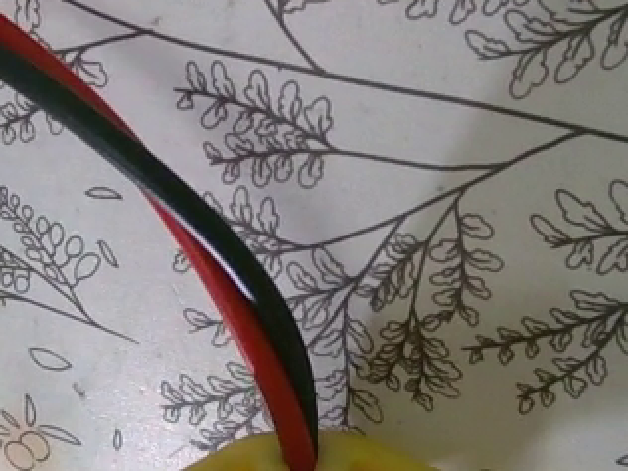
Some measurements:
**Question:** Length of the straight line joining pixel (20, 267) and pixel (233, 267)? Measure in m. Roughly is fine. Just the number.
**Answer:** 0.04

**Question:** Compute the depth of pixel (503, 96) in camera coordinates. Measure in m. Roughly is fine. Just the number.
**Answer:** 0.08

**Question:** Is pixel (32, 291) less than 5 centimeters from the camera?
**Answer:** No.

